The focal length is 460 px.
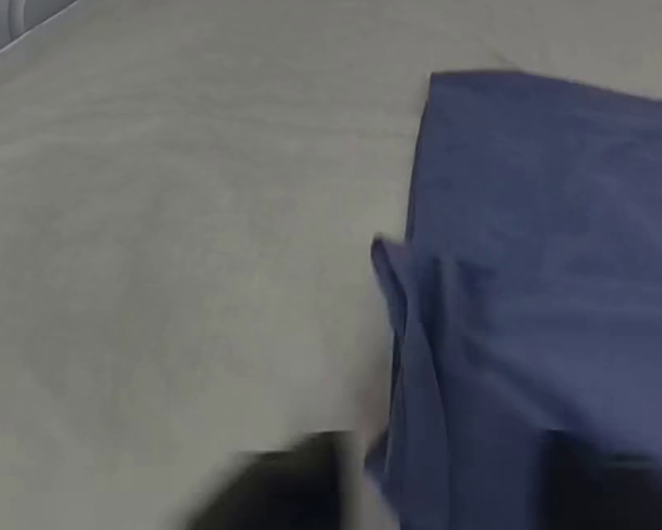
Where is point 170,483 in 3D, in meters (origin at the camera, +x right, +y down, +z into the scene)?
(-0.074, 0.095, 0.188)

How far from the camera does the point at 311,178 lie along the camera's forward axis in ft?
0.981

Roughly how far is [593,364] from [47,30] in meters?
0.858

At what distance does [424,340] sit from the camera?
0.686ft

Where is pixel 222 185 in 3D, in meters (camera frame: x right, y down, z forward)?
(-0.073, -0.052, 0.305)

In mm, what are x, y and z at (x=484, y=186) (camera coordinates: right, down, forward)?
(94, -48, 272)

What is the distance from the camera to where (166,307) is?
24.8 cm

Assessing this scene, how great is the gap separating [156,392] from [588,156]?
299 mm

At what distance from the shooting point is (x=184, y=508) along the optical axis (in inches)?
7.09

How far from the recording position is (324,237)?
0.265 metres

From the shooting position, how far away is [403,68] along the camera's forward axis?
382 mm

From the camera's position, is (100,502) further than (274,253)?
No

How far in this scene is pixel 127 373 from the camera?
8.85 inches

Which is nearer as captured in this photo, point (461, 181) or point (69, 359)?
point (69, 359)

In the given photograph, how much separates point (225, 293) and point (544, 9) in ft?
1.688

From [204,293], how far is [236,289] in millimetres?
19

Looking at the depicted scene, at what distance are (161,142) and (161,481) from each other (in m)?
0.255

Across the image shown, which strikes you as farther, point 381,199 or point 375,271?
point 381,199

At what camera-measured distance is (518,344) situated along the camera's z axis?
202 millimetres

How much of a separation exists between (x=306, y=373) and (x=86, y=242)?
18.2 cm

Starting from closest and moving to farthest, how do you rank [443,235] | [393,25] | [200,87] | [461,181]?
[443,235] → [461,181] → [200,87] → [393,25]

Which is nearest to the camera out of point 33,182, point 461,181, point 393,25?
point 461,181

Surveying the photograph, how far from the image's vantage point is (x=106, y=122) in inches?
15.12
